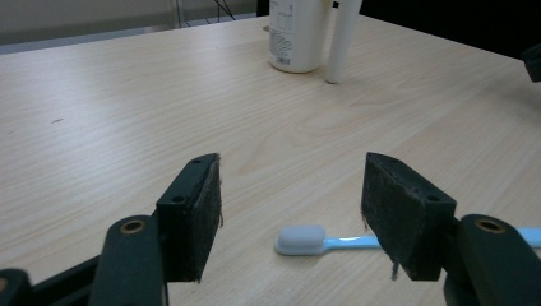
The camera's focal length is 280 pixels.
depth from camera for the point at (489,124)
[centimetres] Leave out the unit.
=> 28.7
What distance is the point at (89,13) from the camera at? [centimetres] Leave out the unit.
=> 127.2
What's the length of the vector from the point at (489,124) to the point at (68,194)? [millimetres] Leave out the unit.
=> 383
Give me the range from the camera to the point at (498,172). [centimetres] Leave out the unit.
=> 22.7
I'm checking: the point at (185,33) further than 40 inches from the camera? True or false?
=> false
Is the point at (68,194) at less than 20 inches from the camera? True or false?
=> true
